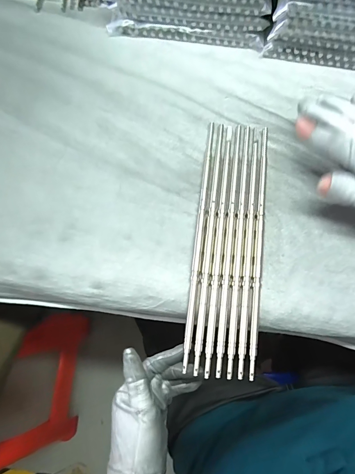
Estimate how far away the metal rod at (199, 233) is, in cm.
30.8
